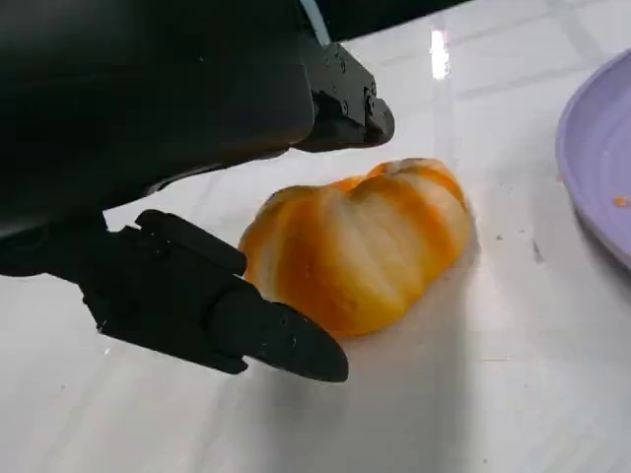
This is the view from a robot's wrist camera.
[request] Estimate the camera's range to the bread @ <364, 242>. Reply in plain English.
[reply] The depth at the bread @ <364, 242> is 145 millimetres.
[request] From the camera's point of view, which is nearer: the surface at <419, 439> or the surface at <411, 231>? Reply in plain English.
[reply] Between the surface at <419, 439> and the surface at <411, 231>, the one that comes first in depth is the surface at <419, 439>.
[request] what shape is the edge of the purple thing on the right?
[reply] it has a curved, rounded edge.
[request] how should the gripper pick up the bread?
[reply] close the fingers gently around its sides so it doesn't get squashed.
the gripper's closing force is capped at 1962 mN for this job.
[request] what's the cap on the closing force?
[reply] 1962 mN
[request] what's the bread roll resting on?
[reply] the bread roll is sitting on a shiny white surface.
